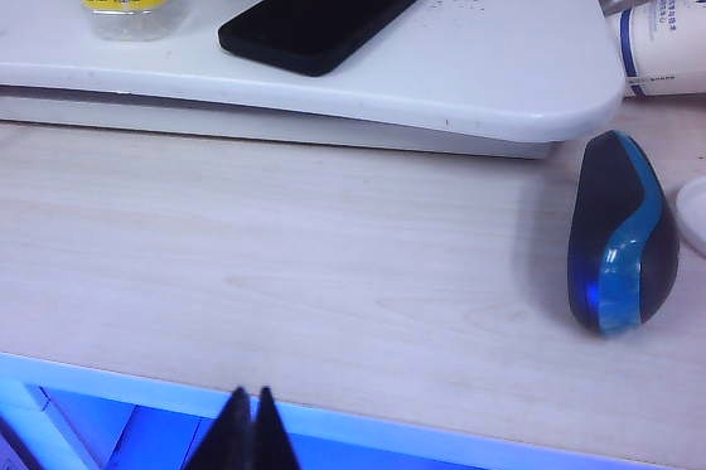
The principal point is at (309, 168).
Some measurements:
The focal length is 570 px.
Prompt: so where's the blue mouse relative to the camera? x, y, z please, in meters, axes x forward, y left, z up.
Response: (0.219, -0.119, -0.027)

